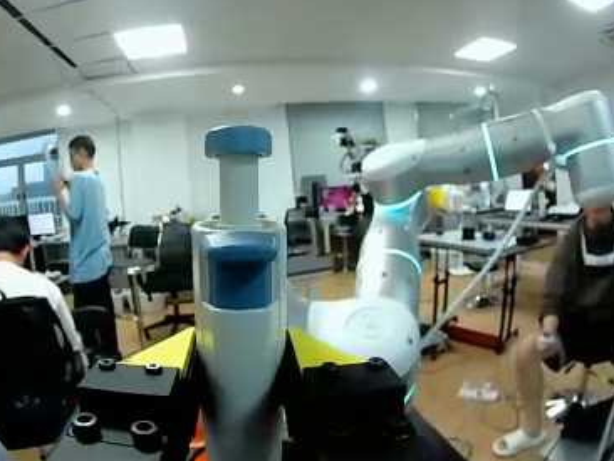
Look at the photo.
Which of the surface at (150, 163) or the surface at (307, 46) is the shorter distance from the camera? The surface at (307, 46)
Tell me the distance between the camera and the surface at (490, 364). 1.99 m
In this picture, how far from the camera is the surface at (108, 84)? 3.19 m
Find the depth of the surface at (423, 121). 5.92 m
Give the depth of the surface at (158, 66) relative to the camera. 3.26 m
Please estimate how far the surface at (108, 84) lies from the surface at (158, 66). 0.61 m
